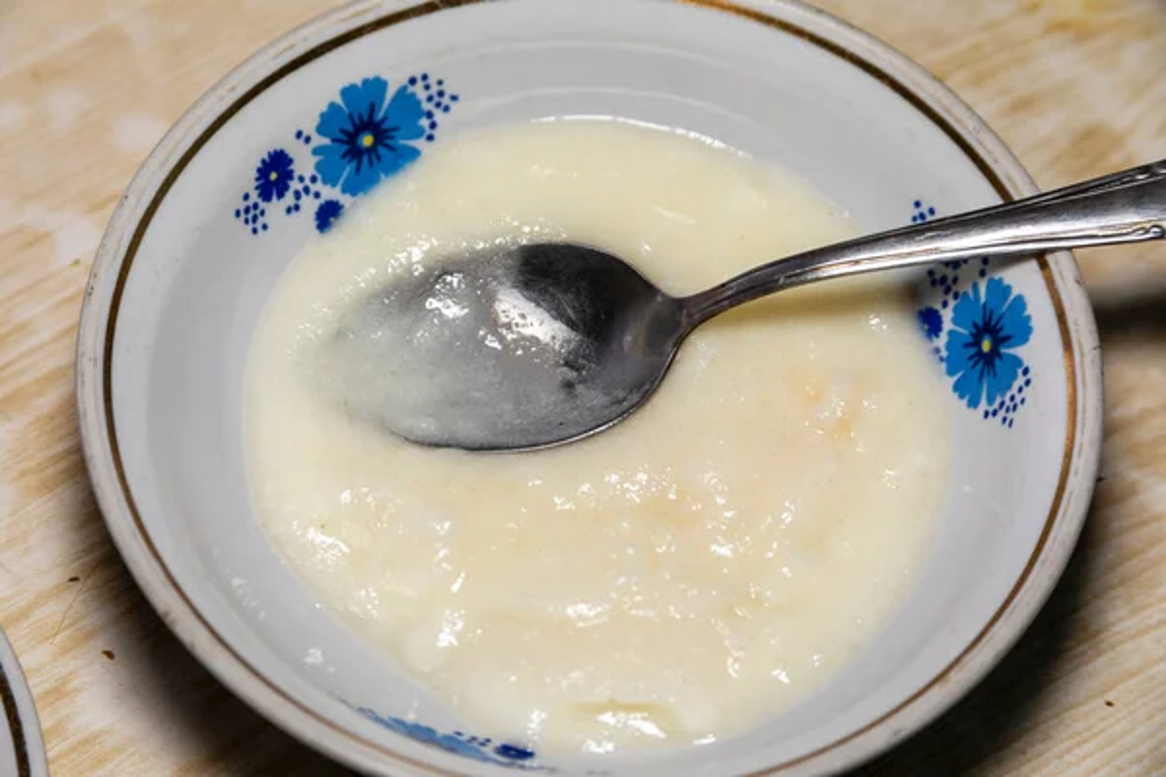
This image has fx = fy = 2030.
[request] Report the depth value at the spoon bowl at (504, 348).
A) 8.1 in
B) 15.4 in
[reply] B
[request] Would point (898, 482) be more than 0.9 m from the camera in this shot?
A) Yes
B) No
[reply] B
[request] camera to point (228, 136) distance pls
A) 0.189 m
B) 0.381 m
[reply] B
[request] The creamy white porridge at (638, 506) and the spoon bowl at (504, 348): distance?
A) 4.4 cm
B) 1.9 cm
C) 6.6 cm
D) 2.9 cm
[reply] A
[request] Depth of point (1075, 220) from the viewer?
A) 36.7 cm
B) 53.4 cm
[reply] A
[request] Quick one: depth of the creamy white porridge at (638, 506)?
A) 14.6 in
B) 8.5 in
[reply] A
